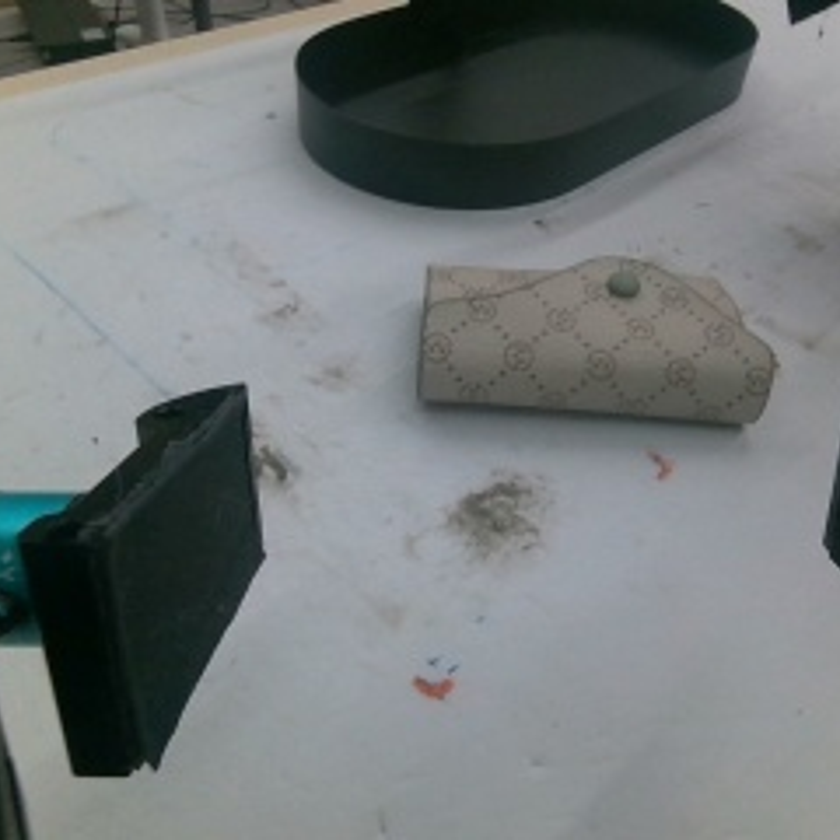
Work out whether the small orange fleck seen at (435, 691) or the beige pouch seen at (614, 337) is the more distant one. The beige pouch
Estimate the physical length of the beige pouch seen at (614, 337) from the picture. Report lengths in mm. Around 104 mm
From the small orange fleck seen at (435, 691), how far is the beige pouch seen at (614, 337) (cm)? Around 11.5 cm
